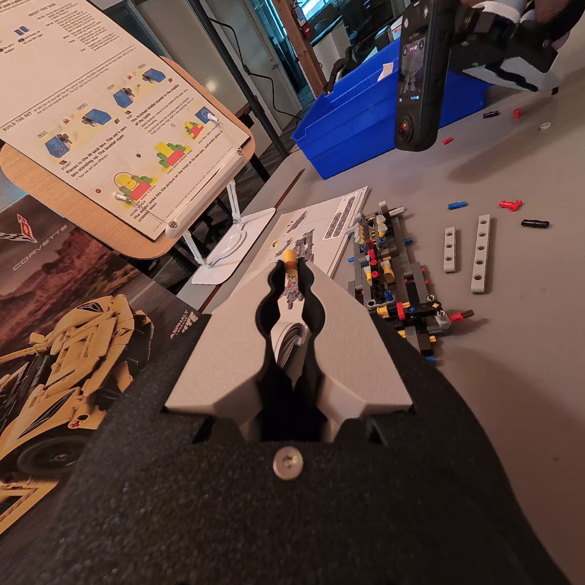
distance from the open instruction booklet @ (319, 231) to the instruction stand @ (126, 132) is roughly 34.8 centimetres
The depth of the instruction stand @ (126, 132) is 39.4 centimetres.
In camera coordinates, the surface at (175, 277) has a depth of 261.5 centimetres.
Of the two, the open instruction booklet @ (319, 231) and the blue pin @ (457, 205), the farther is the open instruction booklet.
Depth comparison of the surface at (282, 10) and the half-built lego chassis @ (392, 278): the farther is the surface at (282, 10).
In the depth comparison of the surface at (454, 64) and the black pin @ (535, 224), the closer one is the black pin @ (535, 224).
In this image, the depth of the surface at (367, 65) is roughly 48.6 centimetres.
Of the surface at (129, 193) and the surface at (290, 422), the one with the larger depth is the surface at (129, 193).
